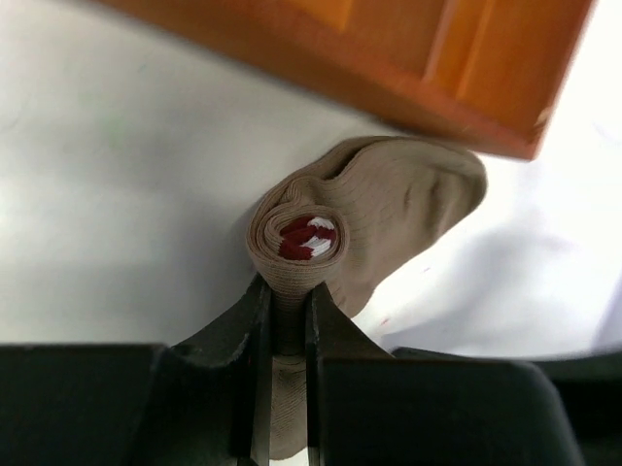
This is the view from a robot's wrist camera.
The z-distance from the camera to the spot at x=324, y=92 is 0.141 m.
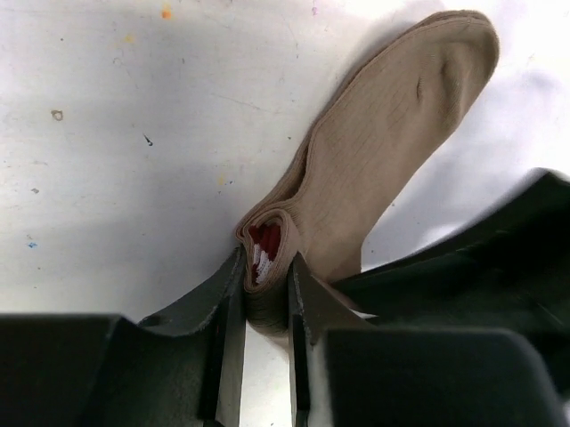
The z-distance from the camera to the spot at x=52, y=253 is 0.110 m.
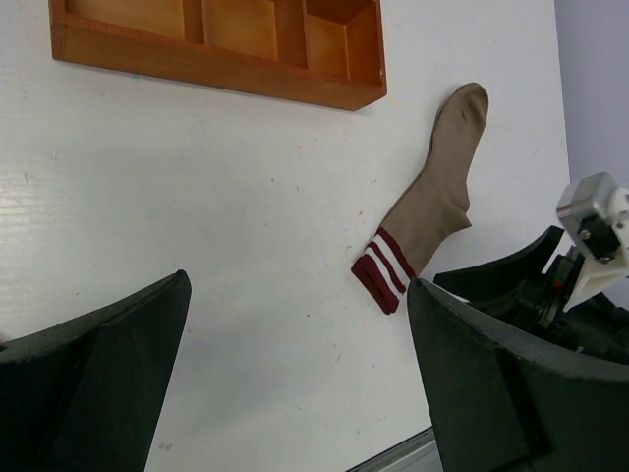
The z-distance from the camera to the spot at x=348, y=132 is 0.390 m.
